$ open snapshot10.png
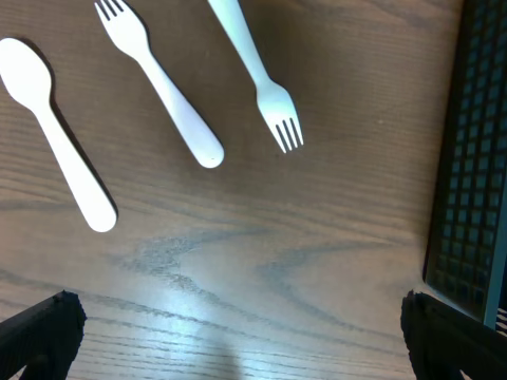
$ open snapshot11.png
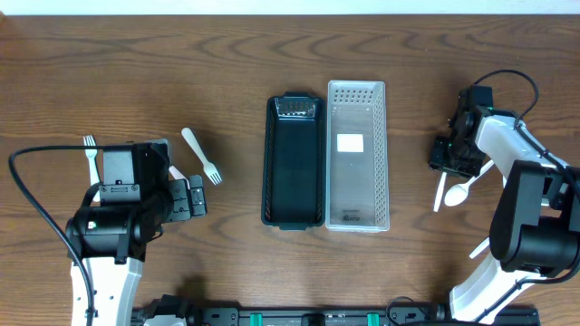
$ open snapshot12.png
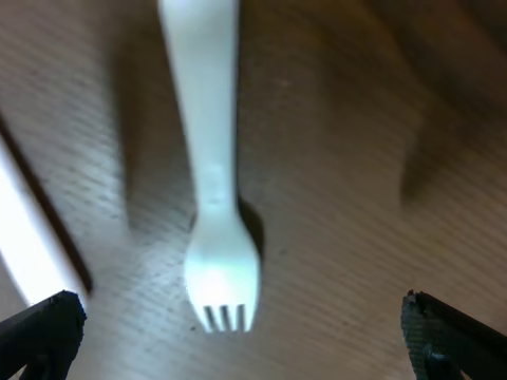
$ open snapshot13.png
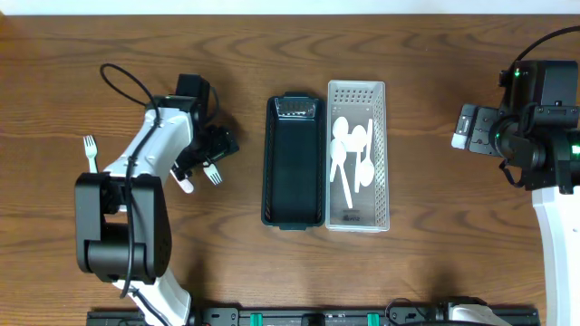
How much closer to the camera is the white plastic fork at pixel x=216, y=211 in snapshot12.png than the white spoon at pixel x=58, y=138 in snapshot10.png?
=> 149 millimeters
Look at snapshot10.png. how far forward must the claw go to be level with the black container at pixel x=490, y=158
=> 134 millimeters
